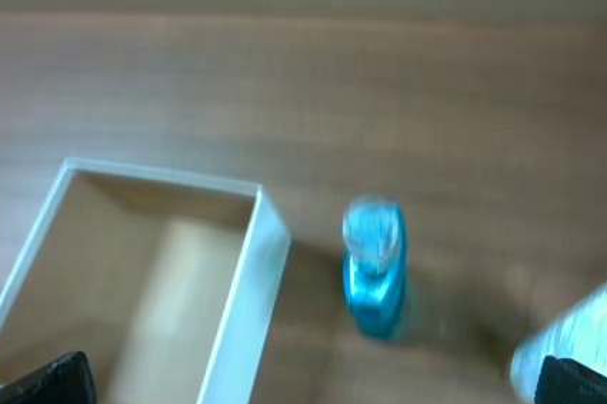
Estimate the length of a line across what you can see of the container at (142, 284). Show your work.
Actual span: about 20.7 cm
Opposite edges: (16, 264), (265, 330)
Span in the image = sqrt((265 - 16)^2 + (330 - 264)^2) = 258 px
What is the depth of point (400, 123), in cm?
48.5
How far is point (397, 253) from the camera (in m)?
0.268
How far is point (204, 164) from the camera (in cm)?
50.0
